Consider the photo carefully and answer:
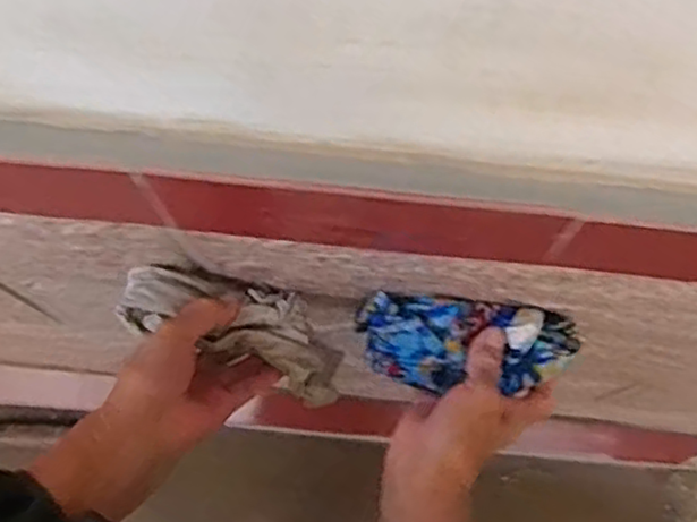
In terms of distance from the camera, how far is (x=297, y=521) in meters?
1.225

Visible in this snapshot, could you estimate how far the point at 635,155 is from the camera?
31.0 centimetres

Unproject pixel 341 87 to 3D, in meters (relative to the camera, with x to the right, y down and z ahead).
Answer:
(-0.002, -0.065, 0.293)

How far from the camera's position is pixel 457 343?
50.1 cm

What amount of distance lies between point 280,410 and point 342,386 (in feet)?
2.323

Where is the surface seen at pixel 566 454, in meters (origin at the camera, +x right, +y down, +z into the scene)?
(0.379, 0.335, 1.292)

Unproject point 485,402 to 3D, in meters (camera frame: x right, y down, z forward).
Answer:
(0.084, 0.086, 0.458)

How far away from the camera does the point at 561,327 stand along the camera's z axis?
52.2 cm

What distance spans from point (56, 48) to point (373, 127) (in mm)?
124

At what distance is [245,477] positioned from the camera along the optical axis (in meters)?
1.276

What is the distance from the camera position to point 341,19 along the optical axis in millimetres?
249

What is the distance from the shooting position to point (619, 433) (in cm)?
124.0

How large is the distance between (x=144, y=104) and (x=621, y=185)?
0.674 feet

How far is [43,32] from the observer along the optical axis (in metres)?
0.286

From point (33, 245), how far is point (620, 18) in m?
0.400

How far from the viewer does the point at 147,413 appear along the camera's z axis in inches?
17.96

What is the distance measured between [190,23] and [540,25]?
0.115 meters

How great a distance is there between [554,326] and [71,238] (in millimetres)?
321

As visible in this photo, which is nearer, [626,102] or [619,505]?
[626,102]
